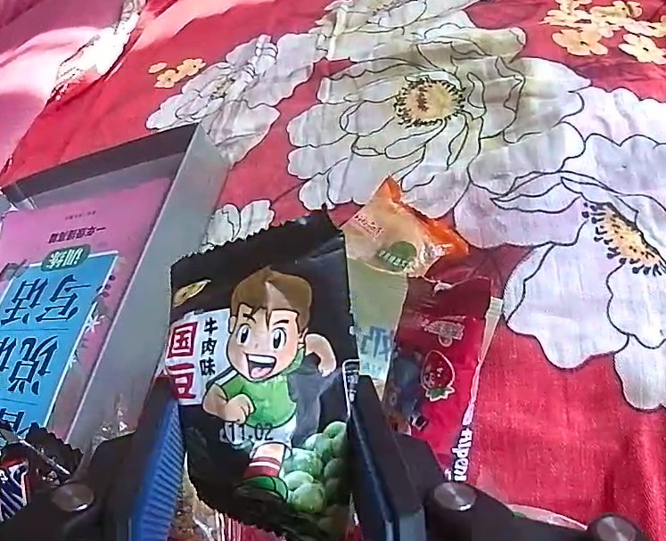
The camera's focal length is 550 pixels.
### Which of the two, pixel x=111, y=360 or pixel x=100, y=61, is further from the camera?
pixel x=100, y=61

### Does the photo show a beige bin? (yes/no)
no

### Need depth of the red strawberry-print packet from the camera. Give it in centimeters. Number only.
14

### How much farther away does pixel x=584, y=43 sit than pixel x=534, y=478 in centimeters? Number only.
11

